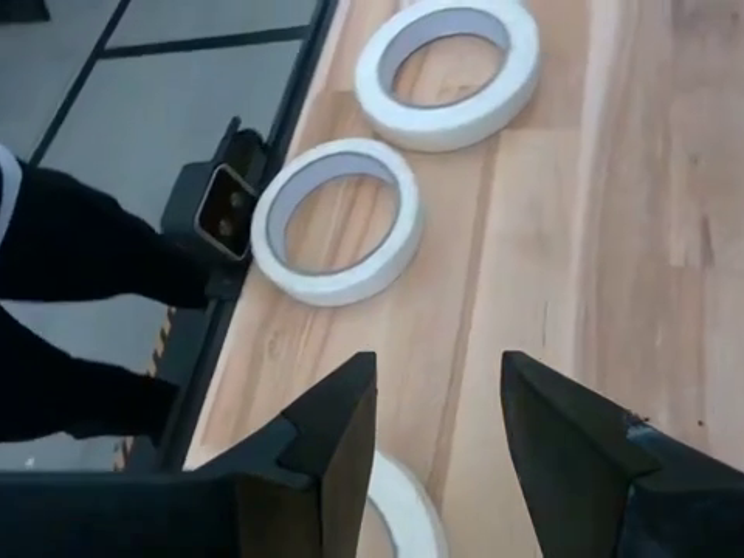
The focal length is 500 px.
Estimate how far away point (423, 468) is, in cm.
22.9
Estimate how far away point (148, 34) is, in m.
2.136
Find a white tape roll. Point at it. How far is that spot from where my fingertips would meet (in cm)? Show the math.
Where the fingertips would meet: pixel (439, 366), depth ≈ 10.9 cm
White tape roll: pixel (444, 126), depth ≈ 28.5 cm
Ahead = object depth - fingertip depth = 28.5 - 10.9 = 17.6 cm
Right of the fingertips ≈ 2.0 cm
Down from the fingertips ≈ -10.7 cm
Distance = √(ahead² + right² + down²) = √(17.6² + 2.0² + (-10.7)²) = 20.7 cm
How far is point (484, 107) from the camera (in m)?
0.281
